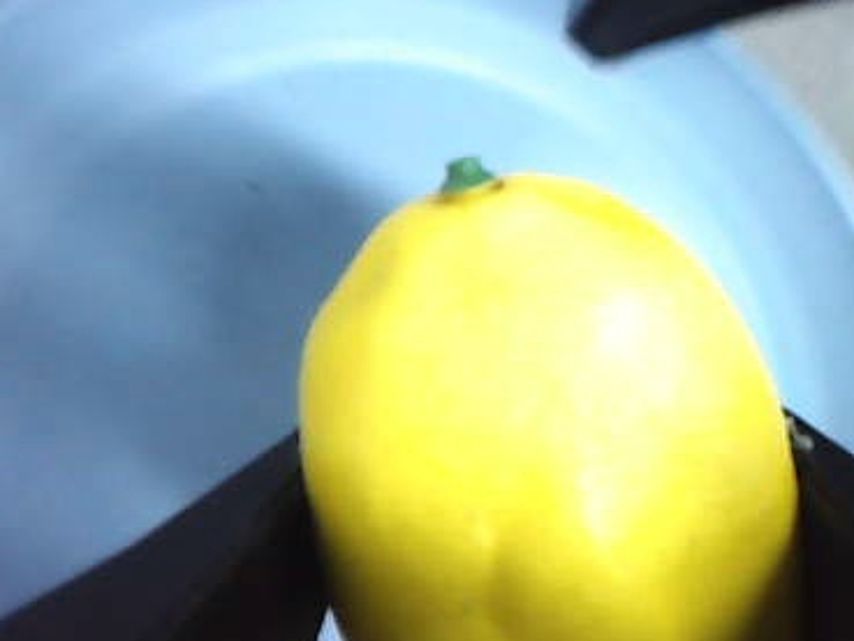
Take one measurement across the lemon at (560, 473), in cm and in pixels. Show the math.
Real size ≈ 4.9 cm
Edge pixels: (306, 473), (792, 473)
Apparent size = 792 - 306 = 486 px
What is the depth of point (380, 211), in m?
0.280
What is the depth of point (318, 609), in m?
0.116
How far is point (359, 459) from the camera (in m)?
0.098
